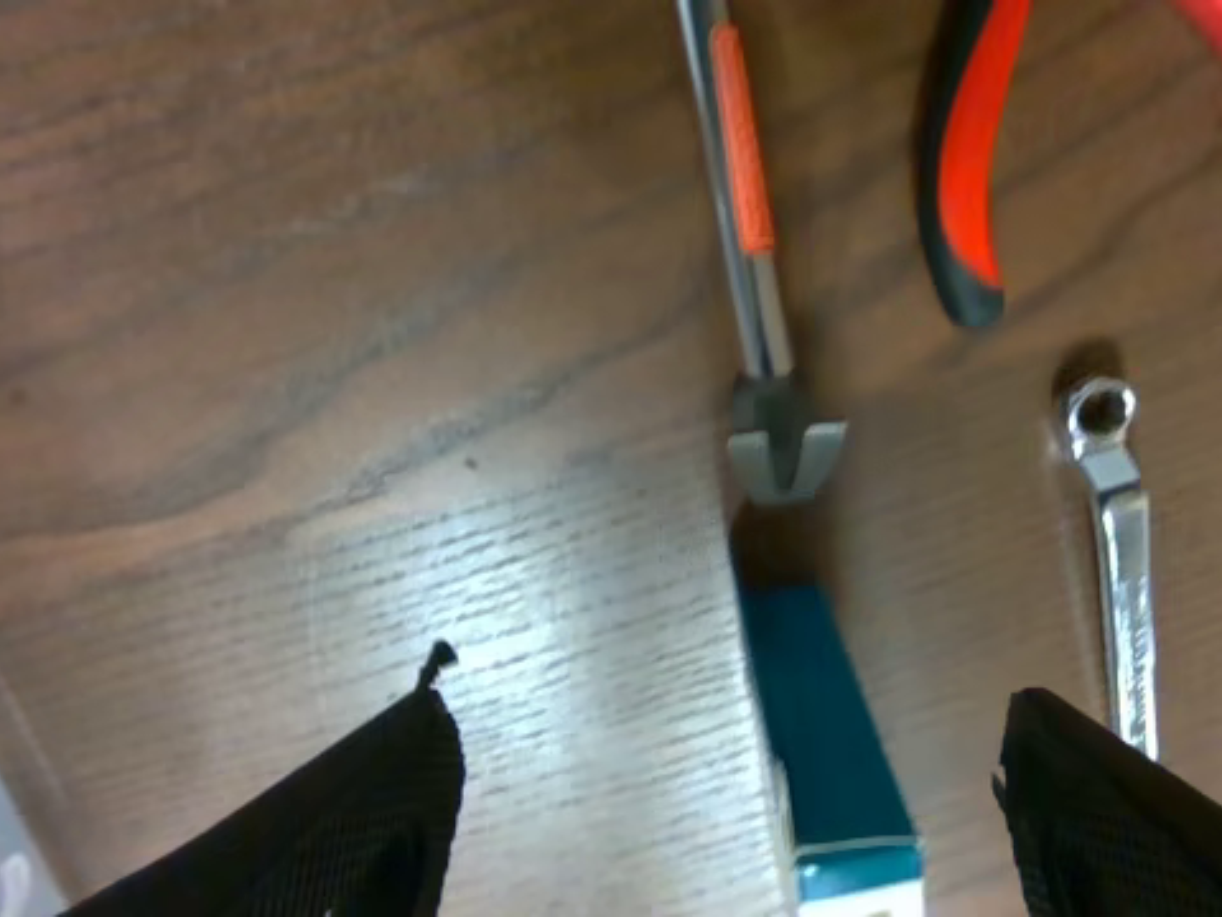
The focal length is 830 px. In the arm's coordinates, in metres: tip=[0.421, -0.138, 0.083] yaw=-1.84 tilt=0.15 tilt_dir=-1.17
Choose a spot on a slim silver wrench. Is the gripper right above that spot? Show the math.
Slim silver wrench: at (1098, 406)
Going straight down, the gripper lands at: (677, 473)
Offset right in the image ≈ 0.093 m
Offset up in the image ≈ 0.015 m
Image right, in the arm's axes = (cos(yaw), sin(yaw)) = (cos(-1.84), sin(-1.84)) = (-0.266, -0.964)
Image up, in the arm's axes = (-sin(yaw), cos(yaw)) = (0.964, -0.266)
Move = offset right × image right + offset up × image up = 0.093 × (-0.266, -0.964) + 0.015 × (0.964, -0.266) = (-0.010, -0.094) m
Target = tip + move = (0.421, -0.138) + (-0.010, -0.094) = (0.411, -0.232) m
Distance to move = √((-0.010)² + (-0.094)²) = 0.095 m
Lined up (within 0.02 m)? 0.095 ≥ 0.02, so no
